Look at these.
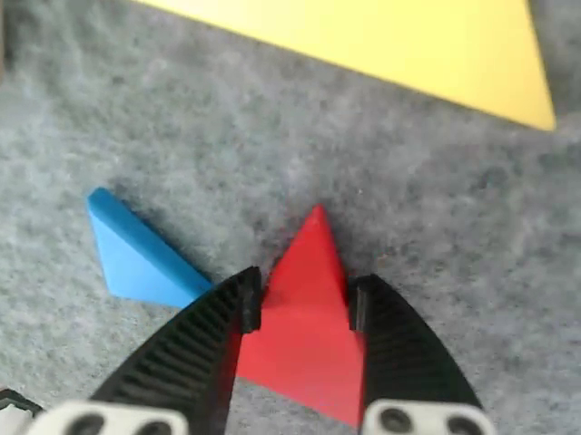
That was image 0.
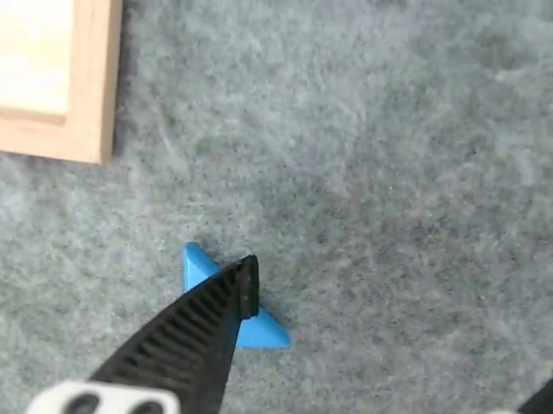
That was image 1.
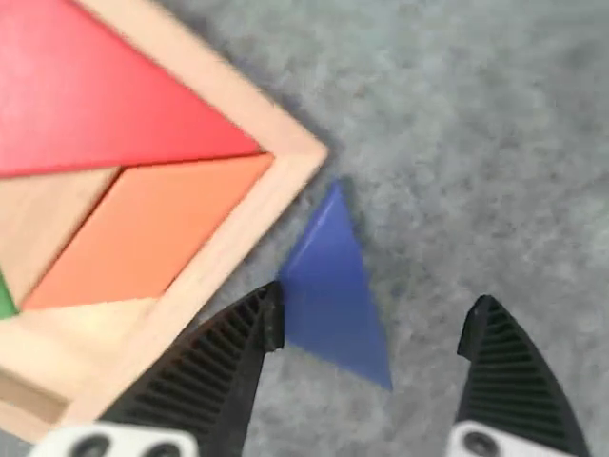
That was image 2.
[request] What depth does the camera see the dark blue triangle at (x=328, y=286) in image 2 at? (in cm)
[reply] about 13.3 cm
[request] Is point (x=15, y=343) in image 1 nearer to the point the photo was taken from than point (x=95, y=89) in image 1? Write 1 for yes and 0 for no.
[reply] 0
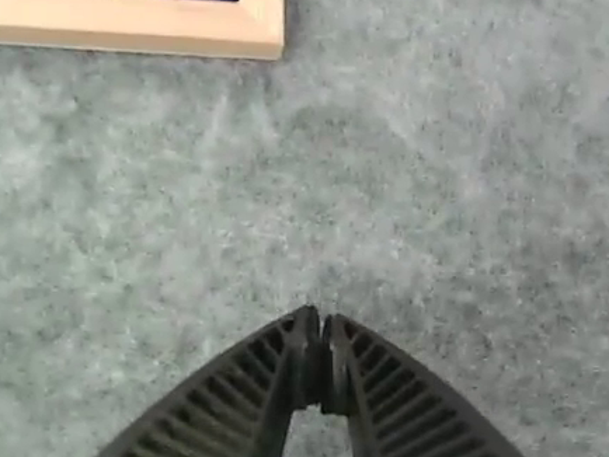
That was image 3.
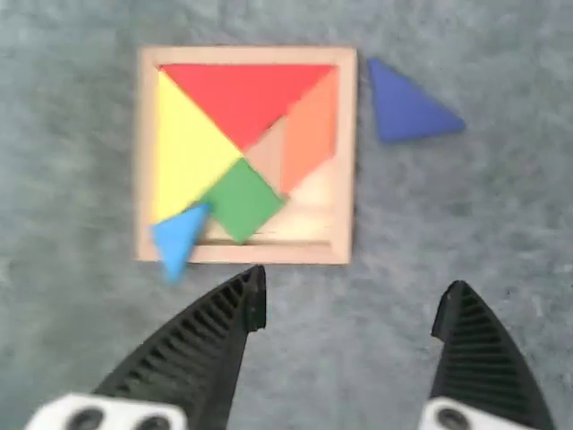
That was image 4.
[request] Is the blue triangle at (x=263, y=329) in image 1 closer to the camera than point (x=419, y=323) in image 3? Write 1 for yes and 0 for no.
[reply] 1
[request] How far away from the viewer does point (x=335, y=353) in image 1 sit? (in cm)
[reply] about 14.4 cm
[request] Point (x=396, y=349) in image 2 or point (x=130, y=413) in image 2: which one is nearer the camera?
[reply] point (x=130, y=413) in image 2
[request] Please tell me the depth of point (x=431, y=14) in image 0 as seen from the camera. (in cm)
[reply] about 7.9 cm
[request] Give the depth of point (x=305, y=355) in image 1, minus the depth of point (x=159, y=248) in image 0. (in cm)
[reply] 2.6 cm
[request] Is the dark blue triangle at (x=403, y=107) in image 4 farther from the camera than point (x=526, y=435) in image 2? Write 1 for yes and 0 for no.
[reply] 1
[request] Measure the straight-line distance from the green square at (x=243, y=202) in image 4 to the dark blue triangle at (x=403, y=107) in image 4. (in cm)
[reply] about 10.7 cm
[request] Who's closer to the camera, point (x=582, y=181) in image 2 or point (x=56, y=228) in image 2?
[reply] point (x=56, y=228) in image 2
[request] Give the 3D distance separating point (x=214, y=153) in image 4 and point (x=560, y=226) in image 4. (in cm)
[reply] about 20.6 cm
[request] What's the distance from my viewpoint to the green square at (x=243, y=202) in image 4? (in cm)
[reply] about 24.6 cm
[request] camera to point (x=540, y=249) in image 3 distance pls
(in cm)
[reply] about 16.2 cm
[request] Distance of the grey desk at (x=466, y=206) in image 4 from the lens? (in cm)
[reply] about 23.6 cm
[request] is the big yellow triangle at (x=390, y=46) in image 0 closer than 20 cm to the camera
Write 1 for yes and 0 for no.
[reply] 1
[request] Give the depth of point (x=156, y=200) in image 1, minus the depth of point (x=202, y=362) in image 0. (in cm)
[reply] 4.2 cm
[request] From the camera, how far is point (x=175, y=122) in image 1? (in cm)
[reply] about 12.7 cm
